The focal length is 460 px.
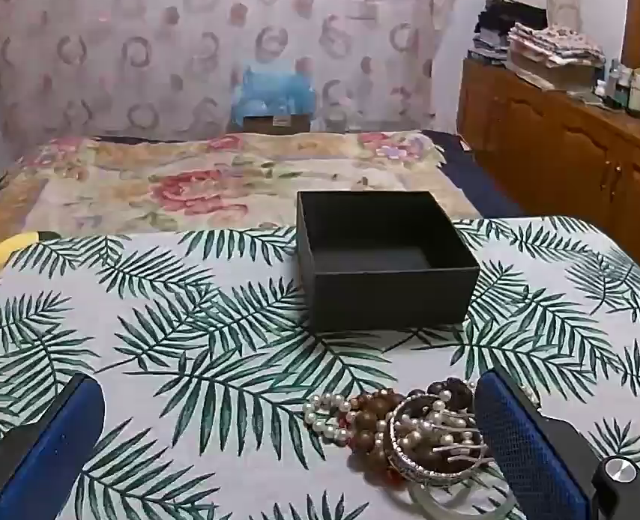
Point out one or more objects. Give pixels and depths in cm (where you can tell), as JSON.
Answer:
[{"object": "pale green bangle", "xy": [452, 516]}, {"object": "open black box", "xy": [384, 260]}, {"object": "table", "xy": [171, 485], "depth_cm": 23.2}]

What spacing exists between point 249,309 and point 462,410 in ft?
0.606

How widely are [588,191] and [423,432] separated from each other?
154.1 cm

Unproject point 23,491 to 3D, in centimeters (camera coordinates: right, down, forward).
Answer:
(-5.3, 4.3, 6.4)

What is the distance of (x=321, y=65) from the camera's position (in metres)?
2.064

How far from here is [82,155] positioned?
1285 mm

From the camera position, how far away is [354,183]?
1272mm

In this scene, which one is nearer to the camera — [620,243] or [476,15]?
[620,243]

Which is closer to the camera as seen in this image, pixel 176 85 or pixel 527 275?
pixel 527 275

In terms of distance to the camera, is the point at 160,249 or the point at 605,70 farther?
the point at 605,70

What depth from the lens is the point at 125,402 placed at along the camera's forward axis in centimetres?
27.6

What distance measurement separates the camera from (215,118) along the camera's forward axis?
6.865ft

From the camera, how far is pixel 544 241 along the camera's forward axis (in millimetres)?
482

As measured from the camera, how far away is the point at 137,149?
1.379m

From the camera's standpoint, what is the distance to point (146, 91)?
1942mm

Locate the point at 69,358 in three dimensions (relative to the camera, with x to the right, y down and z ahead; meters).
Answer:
(-0.185, 0.075, 0.301)

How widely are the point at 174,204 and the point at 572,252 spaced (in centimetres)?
92.7

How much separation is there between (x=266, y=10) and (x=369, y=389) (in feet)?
6.611
